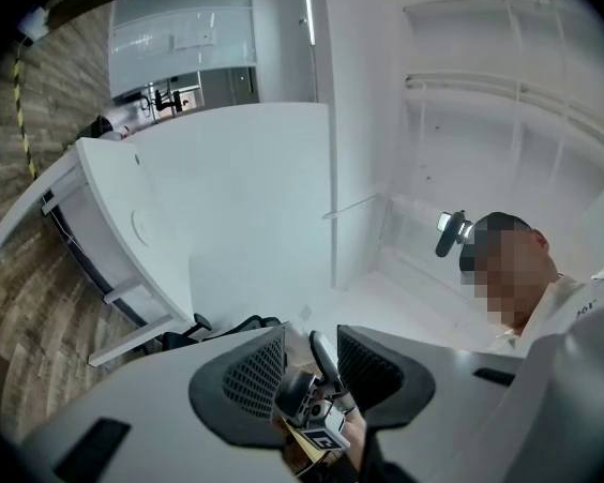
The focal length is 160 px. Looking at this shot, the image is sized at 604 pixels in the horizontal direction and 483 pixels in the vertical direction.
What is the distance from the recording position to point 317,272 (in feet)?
6.761

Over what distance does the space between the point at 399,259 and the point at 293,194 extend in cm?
207.9

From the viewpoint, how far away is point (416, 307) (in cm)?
218.9

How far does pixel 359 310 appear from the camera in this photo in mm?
2272

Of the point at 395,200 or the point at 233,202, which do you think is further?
the point at 395,200

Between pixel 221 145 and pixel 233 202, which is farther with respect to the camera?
pixel 233 202

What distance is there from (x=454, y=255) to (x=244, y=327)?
271.8 centimetres

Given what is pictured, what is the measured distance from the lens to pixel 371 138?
4.930ft

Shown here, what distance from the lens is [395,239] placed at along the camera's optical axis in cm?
236.7

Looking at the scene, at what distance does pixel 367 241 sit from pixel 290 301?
4.606 ft

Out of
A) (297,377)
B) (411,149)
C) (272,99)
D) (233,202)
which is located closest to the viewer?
(297,377)

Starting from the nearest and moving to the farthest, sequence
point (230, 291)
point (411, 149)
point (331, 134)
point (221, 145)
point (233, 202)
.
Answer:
point (221, 145)
point (233, 202)
point (331, 134)
point (230, 291)
point (411, 149)

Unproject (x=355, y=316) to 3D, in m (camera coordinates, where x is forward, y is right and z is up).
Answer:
(2.207, 0.783, -1.130)

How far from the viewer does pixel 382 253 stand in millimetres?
2583

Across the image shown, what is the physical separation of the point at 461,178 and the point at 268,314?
2.934 m

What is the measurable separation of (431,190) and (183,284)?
273.5cm

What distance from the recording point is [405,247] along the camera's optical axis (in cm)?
229.3

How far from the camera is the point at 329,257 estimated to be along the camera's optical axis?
80.83 inches

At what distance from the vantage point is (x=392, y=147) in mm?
1716

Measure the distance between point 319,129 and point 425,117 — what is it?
60.45 inches

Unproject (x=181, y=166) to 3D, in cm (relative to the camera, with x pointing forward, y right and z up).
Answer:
(85.4, -76.2, 47.0)

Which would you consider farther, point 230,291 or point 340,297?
point 340,297

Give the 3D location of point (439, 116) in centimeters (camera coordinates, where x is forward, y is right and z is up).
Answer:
(127.6, 162.7, 155.5)
